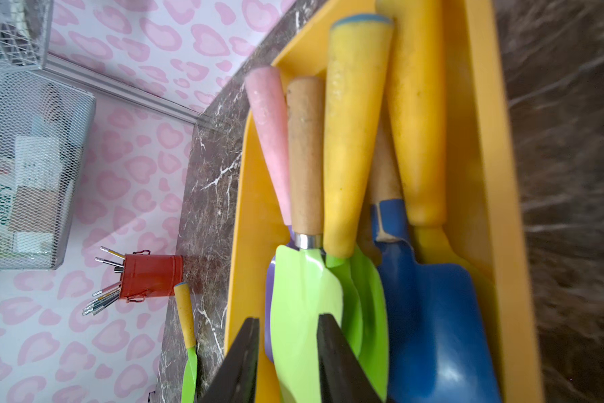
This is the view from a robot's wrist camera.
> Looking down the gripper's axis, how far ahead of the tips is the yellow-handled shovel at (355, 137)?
39 mm
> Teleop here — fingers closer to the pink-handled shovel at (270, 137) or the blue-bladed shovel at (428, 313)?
The blue-bladed shovel
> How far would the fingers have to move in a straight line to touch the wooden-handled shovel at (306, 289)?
48 mm
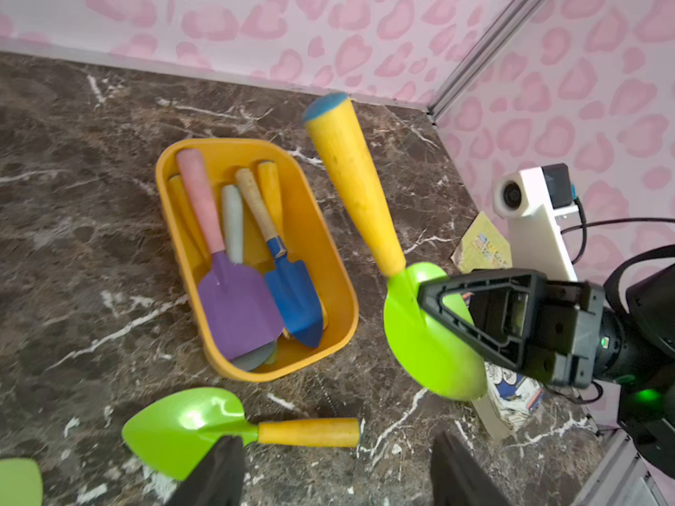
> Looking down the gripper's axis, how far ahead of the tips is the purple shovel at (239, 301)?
233 mm
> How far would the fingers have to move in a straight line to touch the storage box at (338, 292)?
299 mm
